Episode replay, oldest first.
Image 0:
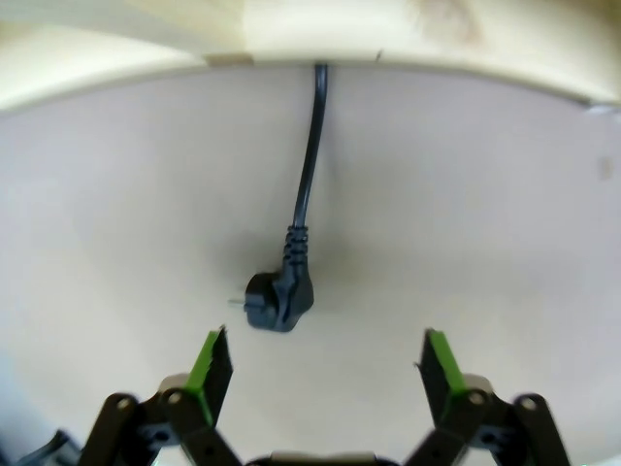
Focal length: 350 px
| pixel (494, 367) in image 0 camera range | 23.8 cm |
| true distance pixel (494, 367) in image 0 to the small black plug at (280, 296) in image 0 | 17.8 cm |
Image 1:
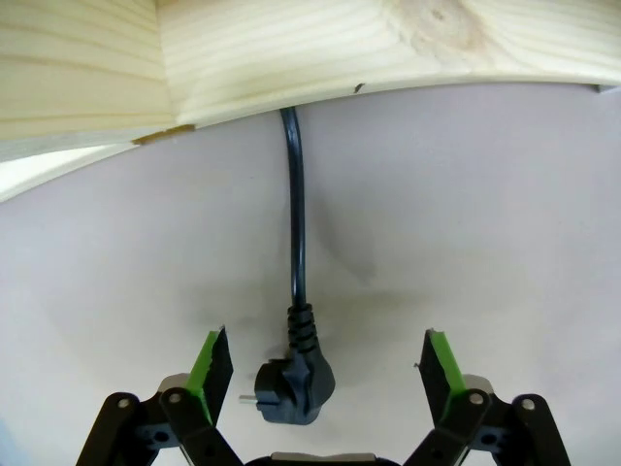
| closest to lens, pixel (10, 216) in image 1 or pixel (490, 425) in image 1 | pixel (490, 425) in image 1 |
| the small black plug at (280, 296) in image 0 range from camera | 20.3 cm |
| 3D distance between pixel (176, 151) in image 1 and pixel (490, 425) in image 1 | 17.5 cm |
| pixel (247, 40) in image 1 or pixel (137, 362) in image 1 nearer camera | pixel (247, 40) in image 1 |
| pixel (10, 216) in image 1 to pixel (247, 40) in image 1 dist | 22.2 cm |
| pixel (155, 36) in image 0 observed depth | 8.3 cm |
